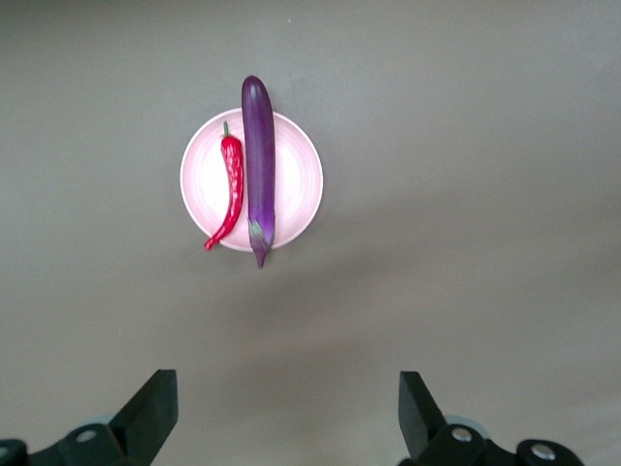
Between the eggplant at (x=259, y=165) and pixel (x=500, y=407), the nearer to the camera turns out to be the eggplant at (x=259, y=165).
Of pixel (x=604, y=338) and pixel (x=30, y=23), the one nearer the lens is pixel (x=30, y=23).
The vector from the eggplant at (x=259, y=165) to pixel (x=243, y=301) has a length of 8.5 inches.
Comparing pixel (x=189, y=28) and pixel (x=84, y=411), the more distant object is pixel (x=84, y=411).
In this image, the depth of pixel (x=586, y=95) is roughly 21.9 inches.
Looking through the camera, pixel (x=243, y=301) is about 22.8 inches away.
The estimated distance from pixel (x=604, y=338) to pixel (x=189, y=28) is 32.2 inches.
